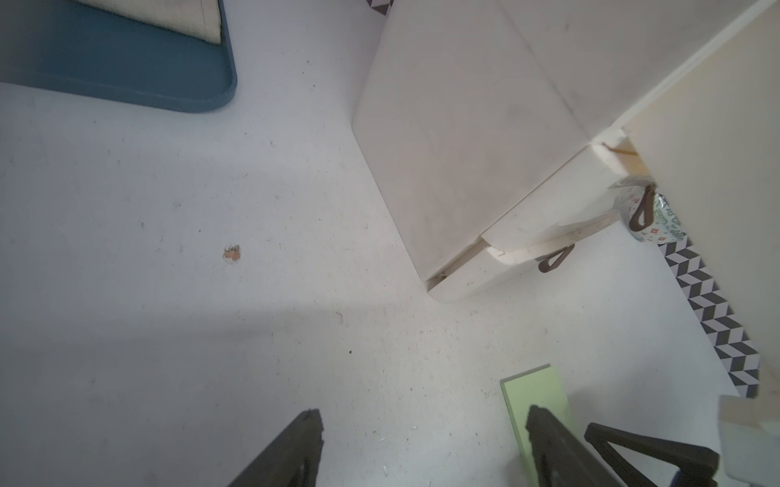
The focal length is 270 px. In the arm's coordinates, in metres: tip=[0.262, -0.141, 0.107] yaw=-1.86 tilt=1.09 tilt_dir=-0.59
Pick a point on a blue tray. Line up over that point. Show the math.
Blue tray: at (107, 49)
Going straight down, the gripper lands at: (335, 423)
Gap right in the picture ≈ -0.186 m
Gap up in the picture ≈ 0.200 m
Picture right, in the arm's axes = (cos(yaw), sin(yaw)) = (cos(-1.86), sin(-1.86)) = (-0.285, -0.958)
Picture up, in the arm's axes = (-sin(yaw), cos(yaw)) = (0.958, -0.285)
Move = gap right · picture right + gap up · picture up = -0.186 · (-0.285, -0.958) + 0.200 · (0.958, -0.285) = (0.245, 0.121) m
Goal = tip + move = (0.262, -0.141) + (0.245, 0.121) = (0.507, -0.020) m
Length of the move = √(0.245² + 0.121²) = 0.273 m
Lined up to begin with (within 0.02 m)? 0.273 ≥ 0.02, so no
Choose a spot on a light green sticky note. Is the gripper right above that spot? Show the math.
Light green sticky note: at (532, 388)
Going straight down, the gripper lands at: (335, 423)
Gap right in the picture ≈ 0.180 m
Gap up in the picture ≈ 0.030 m
Picture right, in the arm's axes = (cos(yaw), sin(yaw)) = (cos(-1.86), sin(-1.86)) = (-0.285, -0.958)
Picture up, in the arm's axes = (-sin(yaw), cos(yaw)) = (0.958, -0.285)
Move = gap right · picture right + gap up · picture up = 0.180 · (-0.285, -0.958) + 0.030 · (0.958, -0.285) = (-0.023, -0.181) m
Goal = tip + move = (0.262, -0.141) + (-0.023, -0.181) = (0.239, -0.322) m
Length of the move = √((-0.023)² + (-0.181)²) = 0.182 m
Lined up (within 0.02 m)? 0.182 ≥ 0.02, so no
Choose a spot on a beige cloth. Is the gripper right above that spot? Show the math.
Beige cloth: at (191, 17)
Going straight down, the gripper lands at: (335, 423)
Gap right in the picture ≈ -0.155 m
Gap up in the picture ≈ 0.248 m
Picture right, in the arm's axes = (cos(yaw), sin(yaw)) = (cos(-1.86), sin(-1.86)) = (-0.285, -0.958)
Picture up, in the arm's axes = (-sin(yaw), cos(yaw)) = (0.958, -0.285)
Move = gap right · picture right + gap up · picture up = -0.155 · (-0.285, -0.958) + 0.248 · (0.958, -0.285) = (0.282, 0.078) m
Goal = tip + move = (0.262, -0.141) + (0.282, 0.078) = (0.544, -0.063) m
Length of the move = √(0.282² + 0.078²) = 0.293 m
Lined up (within 0.02 m)? 0.293 ≥ 0.02, so no
